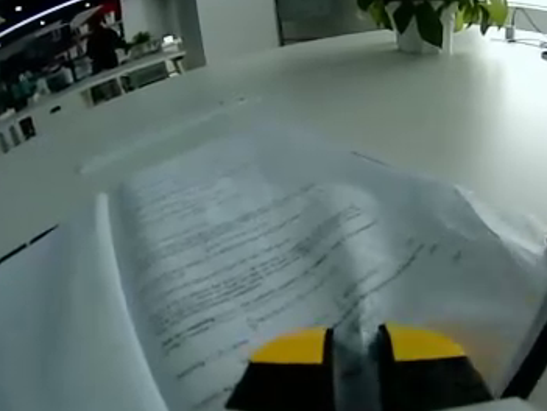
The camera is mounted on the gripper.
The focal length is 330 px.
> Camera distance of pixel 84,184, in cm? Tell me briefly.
The estimated depth of pixel 84,184 from the camera is 34.6 centimeters.
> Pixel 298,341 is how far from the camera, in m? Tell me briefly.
In this image, the depth of pixel 298,341 is roughly 0.104 meters.
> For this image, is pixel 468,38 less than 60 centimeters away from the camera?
no
